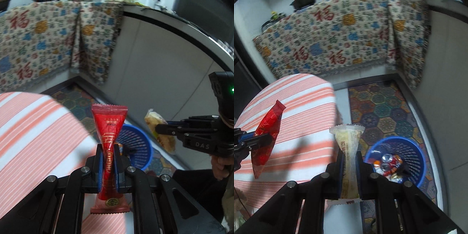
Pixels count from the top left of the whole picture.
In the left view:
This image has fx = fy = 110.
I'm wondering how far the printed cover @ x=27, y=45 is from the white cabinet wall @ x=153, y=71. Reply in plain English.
A string stretched from the white cabinet wall @ x=153, y=71 to the printed cover @ x=27, y=45 would measure 66.6 cm.
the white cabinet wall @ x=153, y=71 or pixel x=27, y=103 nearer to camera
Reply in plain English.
Depth-wise, of the white cabinet wall @ x=153, y=71 and pixel x=27, y=103, the nearer is pixel x=27, y=103.
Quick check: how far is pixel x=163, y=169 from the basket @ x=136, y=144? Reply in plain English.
The straight-line distance between pixel x=163, y=169 and the basket @ x=136, y=144 is 31.3 cm.
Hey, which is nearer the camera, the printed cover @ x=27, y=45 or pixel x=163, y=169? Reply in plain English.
Measured from the camera, the closer of the printed cover @ x=27, y=45 and pixel x=163, y=169 is the printed cover @ x=27, y=45.
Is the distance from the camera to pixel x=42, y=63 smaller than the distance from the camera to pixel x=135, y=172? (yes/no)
no
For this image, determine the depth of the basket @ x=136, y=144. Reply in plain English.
The depth of the basket @ x=136, y=144 is 56.8 cm.
